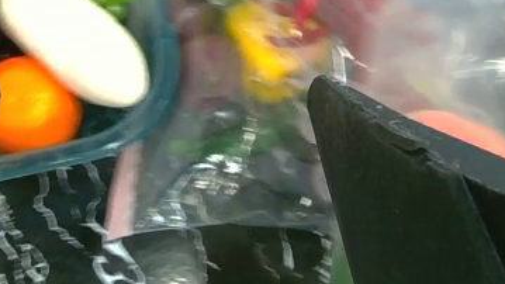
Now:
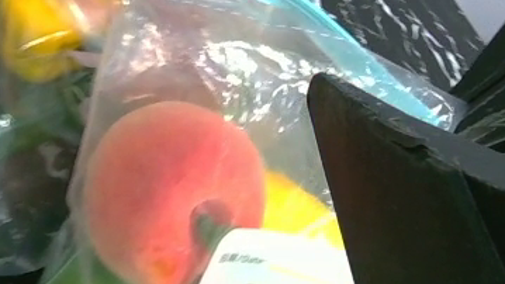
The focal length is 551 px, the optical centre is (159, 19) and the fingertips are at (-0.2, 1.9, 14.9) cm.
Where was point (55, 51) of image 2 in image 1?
[280, 81]
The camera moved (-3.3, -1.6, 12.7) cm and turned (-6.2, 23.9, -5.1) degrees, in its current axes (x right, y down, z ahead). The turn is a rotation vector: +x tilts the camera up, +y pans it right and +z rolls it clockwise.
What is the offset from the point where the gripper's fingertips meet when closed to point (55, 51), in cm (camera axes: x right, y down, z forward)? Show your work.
Same point in image 1: (280, 81)
Lens distortion: small
Corrected for the turn = (280, 81) rotated by (6.2, -23.9, 5.1) degrees = (44, 20)
Parallax in y = 20 − 51 = -31 px
Pixels from centre = 20 − 19 = 1 px
Depth = (focal length × move down − pixels from centre × move ahead) / parallax = (551 × (-1.6) − 1 × 12.7) / (-31) = (-881.6 − 12.7) / (-31) = -894.3 / (-31) = 28.8 cm
Right of the camera = (x − centre x) × depth / focal length = (55 − 159) × 28.8 / 551 = -5.4 cm
Down from the camera = (y − centre y) × depth / focal length = (51 − 19) × 28.8 / 551 = 1.7 cm
From the fingertips = (right, down, depth) − fingertips = (-5.4, 1.7, 28.8) − (-0.2, 1.9, 14.9) = (-5.2, -0.2, 13.9) cm
Between the fingers? no
